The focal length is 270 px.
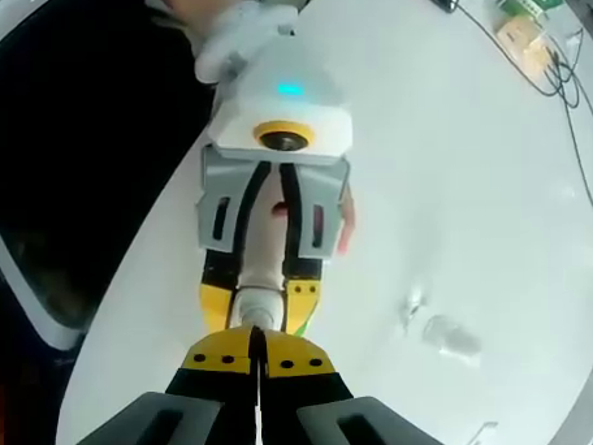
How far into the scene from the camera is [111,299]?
206 millimetres

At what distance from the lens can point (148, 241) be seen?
215mm

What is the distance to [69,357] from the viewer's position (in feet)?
0.95

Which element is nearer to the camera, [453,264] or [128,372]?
[128,372]

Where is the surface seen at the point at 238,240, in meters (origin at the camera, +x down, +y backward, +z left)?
(0.011, -0.164, 0.035)

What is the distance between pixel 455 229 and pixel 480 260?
0.06m

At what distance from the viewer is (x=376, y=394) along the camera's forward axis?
242 millimetres

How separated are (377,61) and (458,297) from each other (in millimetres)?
273

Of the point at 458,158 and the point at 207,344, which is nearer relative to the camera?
the point at 207,344

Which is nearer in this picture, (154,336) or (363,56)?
(154,336)

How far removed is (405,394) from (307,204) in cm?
24.8

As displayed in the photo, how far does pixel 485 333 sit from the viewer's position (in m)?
0.27

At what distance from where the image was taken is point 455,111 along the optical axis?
26.9cm

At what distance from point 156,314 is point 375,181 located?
232 millimetres

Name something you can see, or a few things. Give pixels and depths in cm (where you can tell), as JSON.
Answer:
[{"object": "pump bottle", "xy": [263, 267], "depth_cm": 23.4}, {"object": "clear cover", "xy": [449, 340]}, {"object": "table", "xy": [464, 161], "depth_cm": 26.8}, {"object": "dark cable", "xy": [568, 98]}]

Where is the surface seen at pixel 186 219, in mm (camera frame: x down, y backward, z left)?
(-2, -221, 93)

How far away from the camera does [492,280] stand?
274 mm

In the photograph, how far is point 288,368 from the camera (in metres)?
0.08
